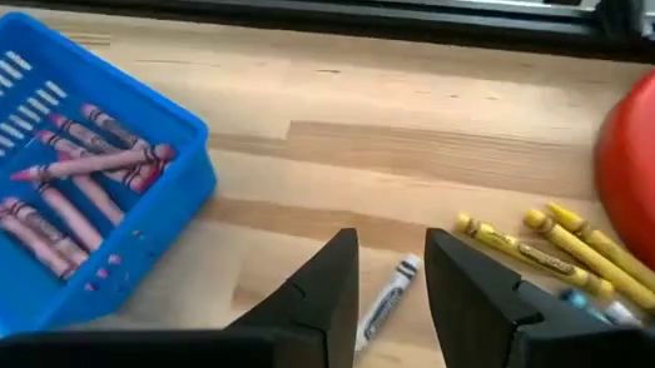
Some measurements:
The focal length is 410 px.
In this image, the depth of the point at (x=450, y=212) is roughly 21.8 cm.
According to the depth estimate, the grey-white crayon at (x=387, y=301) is 20.3 cm from the camera.
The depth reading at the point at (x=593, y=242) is 19.4 cm.
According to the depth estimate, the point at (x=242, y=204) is 23.6 cm from the camera.
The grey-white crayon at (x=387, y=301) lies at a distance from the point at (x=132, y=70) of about 23.1 cm.
